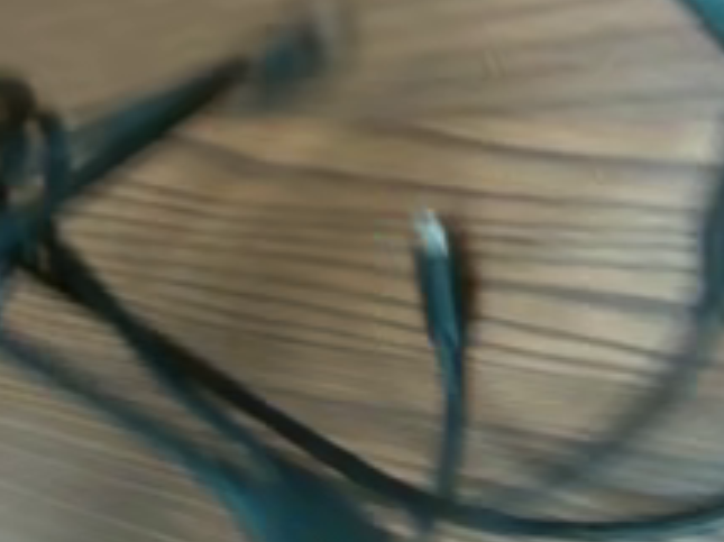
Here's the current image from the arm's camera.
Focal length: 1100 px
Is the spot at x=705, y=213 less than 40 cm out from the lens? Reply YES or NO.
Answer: YES
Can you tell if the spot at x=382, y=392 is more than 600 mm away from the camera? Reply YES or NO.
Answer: NO
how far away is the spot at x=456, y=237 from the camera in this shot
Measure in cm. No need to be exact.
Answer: Depth: 27 cm.
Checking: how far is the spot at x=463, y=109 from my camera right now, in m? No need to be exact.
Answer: Estimated at 0.27 m.
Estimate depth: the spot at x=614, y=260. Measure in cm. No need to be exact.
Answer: Looks like 25 cm.
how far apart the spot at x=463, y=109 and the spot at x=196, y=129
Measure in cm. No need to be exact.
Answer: Close to 8 cm.
